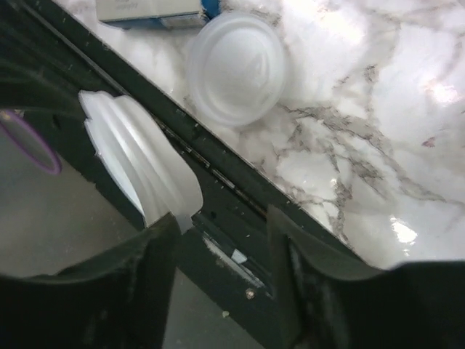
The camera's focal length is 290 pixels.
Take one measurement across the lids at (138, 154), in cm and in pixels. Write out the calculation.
Physical span ≈ 8.2 cm
Endpoints: (94, 92), (189, 227)
Span in pixels = √((189 - 94)² + (227 - 92)²) = 165 px
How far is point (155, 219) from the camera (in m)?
0.137
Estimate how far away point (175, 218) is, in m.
0.129
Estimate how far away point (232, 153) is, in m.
0.287
